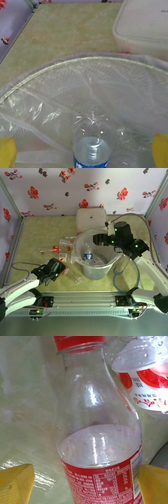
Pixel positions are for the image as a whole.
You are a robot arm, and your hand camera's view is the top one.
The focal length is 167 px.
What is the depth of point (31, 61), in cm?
62.9
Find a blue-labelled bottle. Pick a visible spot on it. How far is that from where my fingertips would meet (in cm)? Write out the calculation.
Where the fingertips would meet: at (83, 143), depth: about 9.3 cm
Blue-labelled bottle: at (93, 155), depth: about 24.1 cm
Forward = object depth - fingertip depth = 24.1 - 9.3 = 14.8 cm
Right of the fingertips: about 1.6 cm
Down from the fingertips: about 7.5 cm
Distance = sqrt(forward^2 + right^2 + down^2) = sqrt(14.8^2 + 1.6^2 + 7.5^2) = 16.7 cm
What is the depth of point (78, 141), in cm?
24.8
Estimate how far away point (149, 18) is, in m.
0.39
